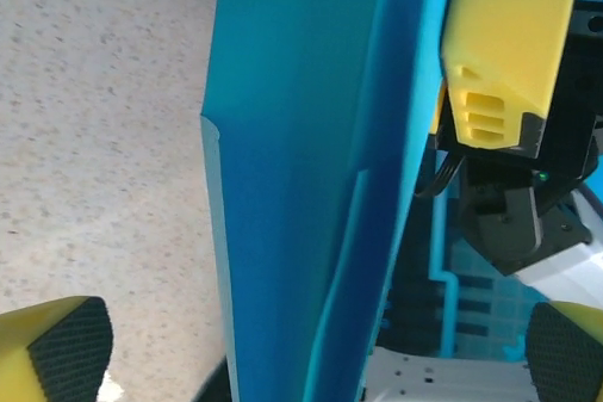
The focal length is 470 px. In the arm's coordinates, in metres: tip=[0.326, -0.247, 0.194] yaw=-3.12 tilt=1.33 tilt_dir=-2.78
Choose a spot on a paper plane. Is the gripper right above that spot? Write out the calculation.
Paper plane: at (311, 103)
Going straight down, the gripper lands at: (310, 319)
Error right in the image ≈ 0.004 m
Error up in the image ≈ 0.043 m
Image right, in the arm's axes = (cos(yaw), sin(yaw)) = (cos(-3.12), sin(-3.12)) = (-1.000, -0.022)
Image up, in the arm's axes = (-sin(yaw), cos(yaw)) = (0.022, -1.000)
Move = error right * image right + error up * image up = 0.004 * (-1.000, -0.022) + 0.043 * (0.022, -1.000) = (-0.003, -0.043) m
Goal = tip + move = (0.326, -0.247) + (-0.003, -0.043) = (0.323, -0.290) m
Length of the move = sqrt((-0.003)^2 + (-0.043)^2) = 0.043 m
Lined up (within 0.02 m)? 0.043 >= 0.02, so no
